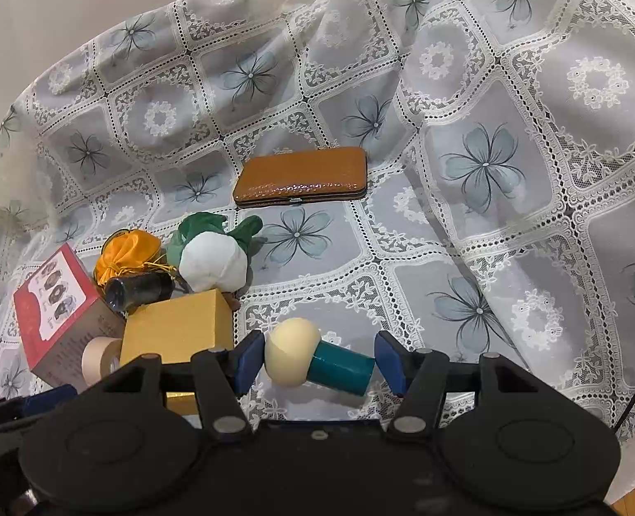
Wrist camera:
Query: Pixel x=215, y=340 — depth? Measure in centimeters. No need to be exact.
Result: The depth of pixel x=215, y=340 is 19 centimeters.
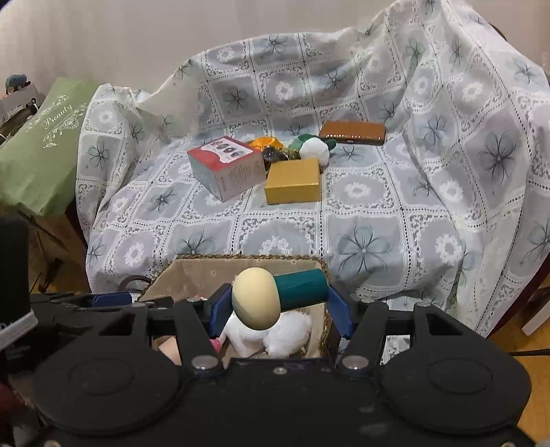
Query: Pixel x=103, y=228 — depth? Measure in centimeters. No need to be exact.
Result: The depth of pixel x=103, y=228 is 48 centimeters.
